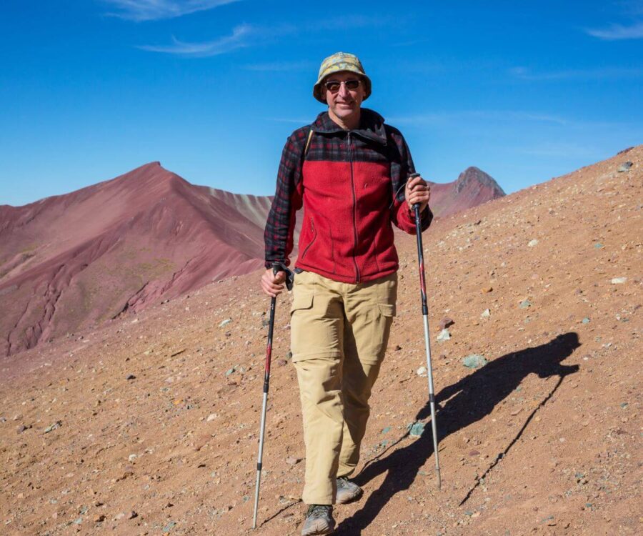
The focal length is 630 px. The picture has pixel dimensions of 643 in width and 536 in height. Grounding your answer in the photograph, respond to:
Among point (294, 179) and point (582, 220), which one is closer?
point (294, 179)

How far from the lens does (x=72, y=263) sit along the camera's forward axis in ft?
127

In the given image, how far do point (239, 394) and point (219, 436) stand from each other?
3.21ft

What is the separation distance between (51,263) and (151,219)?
22.0 feet

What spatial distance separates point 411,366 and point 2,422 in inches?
235

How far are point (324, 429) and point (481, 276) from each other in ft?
15.2

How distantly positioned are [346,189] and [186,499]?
268 cm

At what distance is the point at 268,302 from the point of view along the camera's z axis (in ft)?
33.2

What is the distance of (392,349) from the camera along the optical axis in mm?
6418

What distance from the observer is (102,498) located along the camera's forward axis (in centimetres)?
534

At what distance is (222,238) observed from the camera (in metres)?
38.1

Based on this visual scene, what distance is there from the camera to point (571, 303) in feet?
18.5

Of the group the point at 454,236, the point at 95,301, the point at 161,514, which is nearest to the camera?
the point at 161,514

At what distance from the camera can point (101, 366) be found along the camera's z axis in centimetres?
1009

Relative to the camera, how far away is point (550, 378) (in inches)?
177

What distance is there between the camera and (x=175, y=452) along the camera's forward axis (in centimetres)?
589

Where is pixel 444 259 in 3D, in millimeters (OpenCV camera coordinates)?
(1763, -118, 9062)

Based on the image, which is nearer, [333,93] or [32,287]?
[333,93]

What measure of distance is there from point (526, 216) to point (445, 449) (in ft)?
19.6

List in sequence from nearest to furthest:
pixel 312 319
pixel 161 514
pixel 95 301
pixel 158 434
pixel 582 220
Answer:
pixel 312 319, pixel 161 514, pixel 158 434, pixel 582 220, pixel 95 301

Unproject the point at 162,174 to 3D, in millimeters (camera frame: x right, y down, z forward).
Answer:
(-12199, -7155, 48344)

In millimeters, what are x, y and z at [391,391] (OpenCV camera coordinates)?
(605, 1059, 5414)

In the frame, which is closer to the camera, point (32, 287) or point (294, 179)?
point (294, 179)
